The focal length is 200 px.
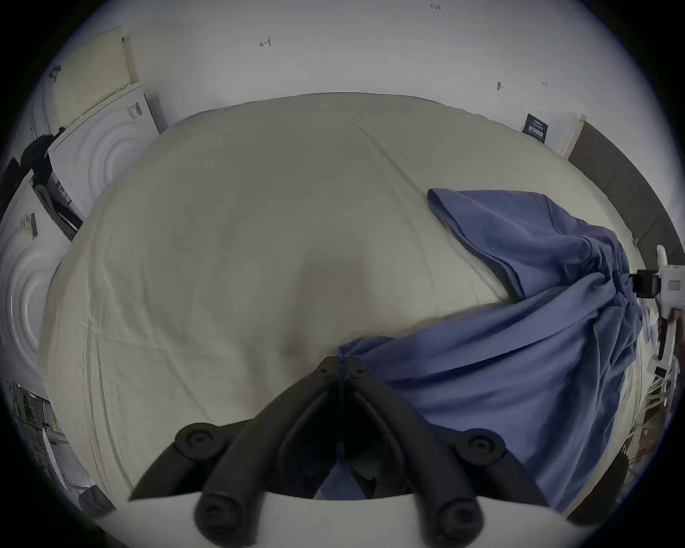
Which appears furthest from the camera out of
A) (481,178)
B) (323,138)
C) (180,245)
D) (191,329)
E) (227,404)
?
(323,138)

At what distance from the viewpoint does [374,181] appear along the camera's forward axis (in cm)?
19.9

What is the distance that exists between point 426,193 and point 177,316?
10.15 inches

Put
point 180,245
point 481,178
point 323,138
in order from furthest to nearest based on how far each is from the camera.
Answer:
point 323,138, point 481,178, point 180,245

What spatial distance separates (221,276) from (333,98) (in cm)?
63.7

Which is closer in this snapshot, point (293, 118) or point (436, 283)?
point (436, 283)

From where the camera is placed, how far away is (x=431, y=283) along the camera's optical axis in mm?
140

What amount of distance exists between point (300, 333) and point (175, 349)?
0.338ft

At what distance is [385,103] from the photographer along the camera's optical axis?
438mm

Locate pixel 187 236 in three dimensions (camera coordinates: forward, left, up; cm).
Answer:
(16.6, 15.9, 3.9)

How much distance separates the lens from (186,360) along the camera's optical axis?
0.109 m

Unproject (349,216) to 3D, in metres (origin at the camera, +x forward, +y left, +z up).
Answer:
(0.171, -0.005, 0.050)

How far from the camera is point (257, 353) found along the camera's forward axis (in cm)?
11.6

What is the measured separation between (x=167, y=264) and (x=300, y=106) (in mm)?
509

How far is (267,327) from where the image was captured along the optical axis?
12.4cm

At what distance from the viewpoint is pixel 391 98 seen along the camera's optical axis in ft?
1.647

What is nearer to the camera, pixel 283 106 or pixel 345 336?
pixel 345 336

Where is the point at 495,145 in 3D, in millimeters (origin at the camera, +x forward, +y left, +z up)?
(326, -363, 309)

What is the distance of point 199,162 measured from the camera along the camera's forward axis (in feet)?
0.834

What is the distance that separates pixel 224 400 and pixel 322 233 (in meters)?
0.143

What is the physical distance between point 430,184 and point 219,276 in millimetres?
227

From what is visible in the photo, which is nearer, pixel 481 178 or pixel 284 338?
pixel 284 338

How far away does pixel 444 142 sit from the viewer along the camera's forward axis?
0.279m
